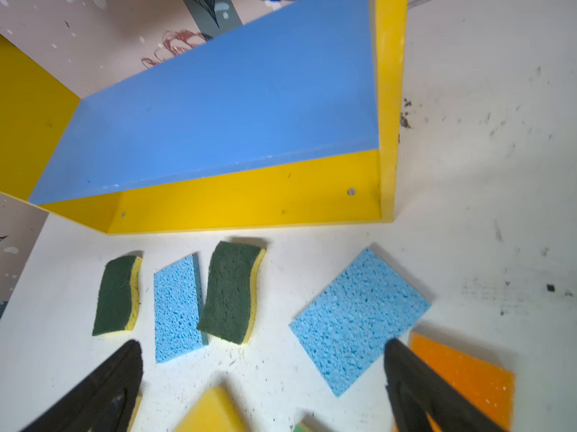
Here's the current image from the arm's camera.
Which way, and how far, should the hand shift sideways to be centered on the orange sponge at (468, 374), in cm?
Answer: Should be 16.1 centimeters to the right.
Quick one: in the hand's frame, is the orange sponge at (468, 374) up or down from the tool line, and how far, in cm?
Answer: Go 10.3 centimeters down.
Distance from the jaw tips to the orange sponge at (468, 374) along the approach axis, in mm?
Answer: 57 millimeters.
